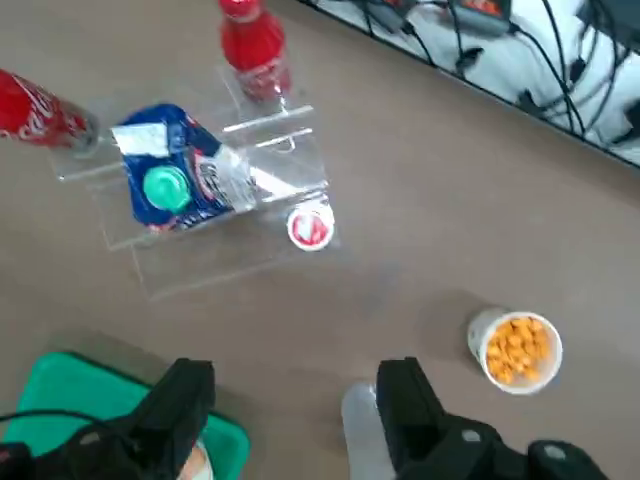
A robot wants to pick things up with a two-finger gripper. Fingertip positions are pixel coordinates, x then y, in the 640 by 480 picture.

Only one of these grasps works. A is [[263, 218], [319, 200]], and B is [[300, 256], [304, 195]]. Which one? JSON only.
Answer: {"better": "B", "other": "blocked"}

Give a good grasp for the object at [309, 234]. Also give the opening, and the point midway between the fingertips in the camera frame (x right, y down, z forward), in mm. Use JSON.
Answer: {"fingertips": [[281, 234], [338, 219]], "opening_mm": 75, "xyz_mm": [-17, -22, 496]}

